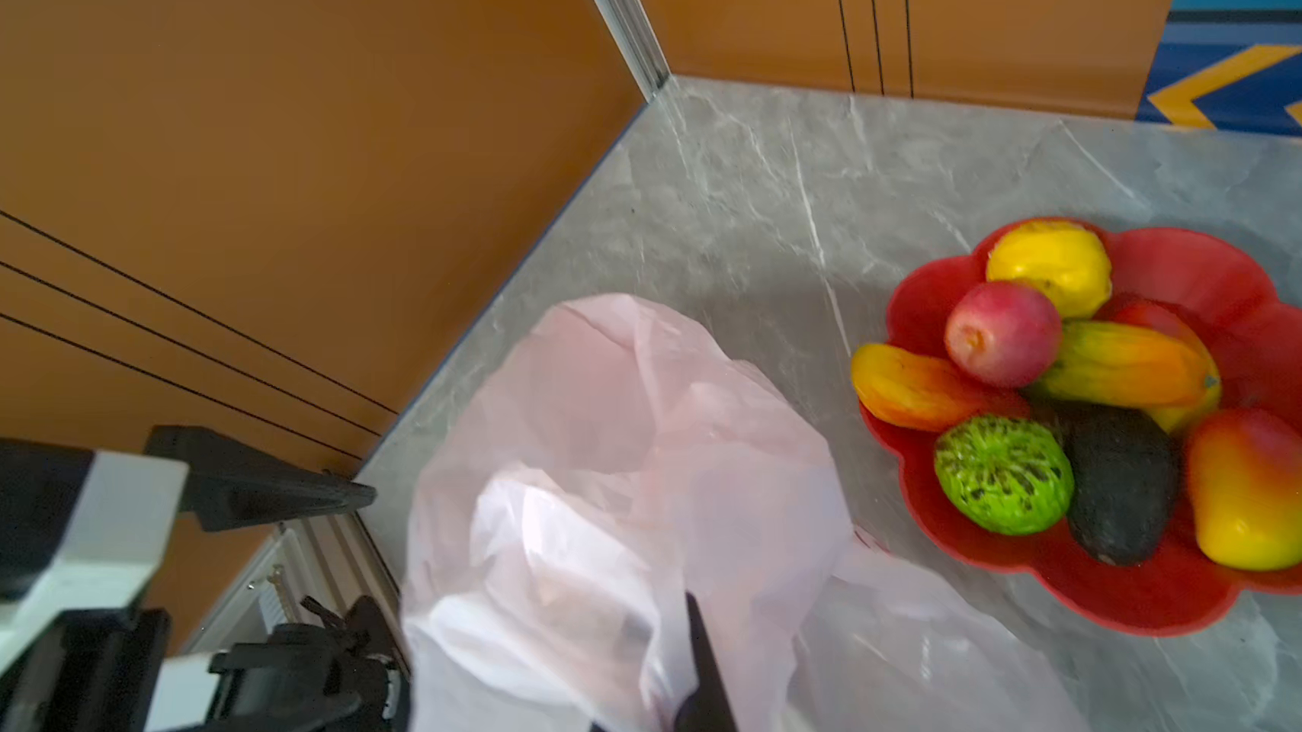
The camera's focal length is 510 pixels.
Before the grasp: does the glossy toy fruits fit within a 3.6 inches grip aperture?

Yes

